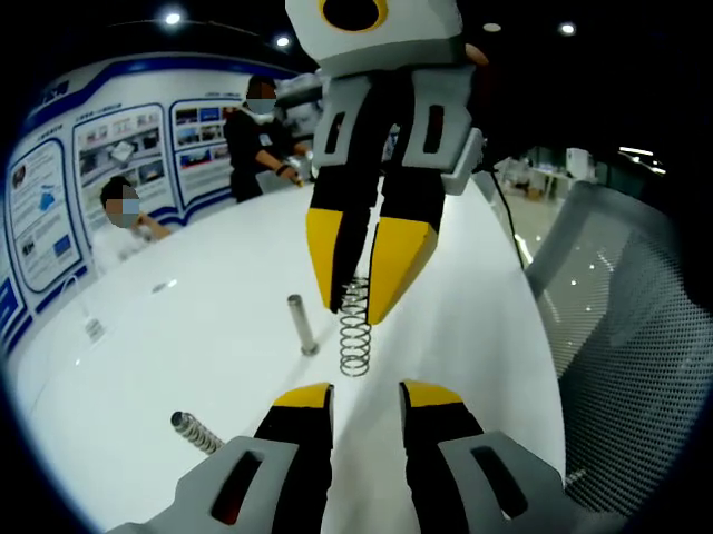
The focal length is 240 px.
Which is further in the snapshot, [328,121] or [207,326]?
[207,326]

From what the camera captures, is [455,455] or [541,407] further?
[541,407]

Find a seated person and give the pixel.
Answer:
(120,219)

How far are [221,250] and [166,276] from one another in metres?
0.146

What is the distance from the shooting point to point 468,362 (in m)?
0.170

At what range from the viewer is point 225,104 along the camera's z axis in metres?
1.742

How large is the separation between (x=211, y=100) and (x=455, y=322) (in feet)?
9.095

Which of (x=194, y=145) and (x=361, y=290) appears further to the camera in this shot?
(x=194, y=145)

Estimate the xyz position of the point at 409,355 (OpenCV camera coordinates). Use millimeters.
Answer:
(40, 69, 186)

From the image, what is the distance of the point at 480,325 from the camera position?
0.205 m

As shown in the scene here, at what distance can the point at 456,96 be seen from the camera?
7.5 centimetres

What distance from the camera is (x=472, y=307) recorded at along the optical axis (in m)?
0.230

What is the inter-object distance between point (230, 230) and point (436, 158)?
69.0 cm

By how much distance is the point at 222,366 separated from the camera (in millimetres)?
183

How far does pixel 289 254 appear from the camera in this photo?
403 mm

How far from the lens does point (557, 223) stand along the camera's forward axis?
0.739 ft

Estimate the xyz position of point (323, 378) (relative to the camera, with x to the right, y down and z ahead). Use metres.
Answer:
(-0.030, 0.084, 0.173)

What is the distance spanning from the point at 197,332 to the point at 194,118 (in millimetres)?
2434
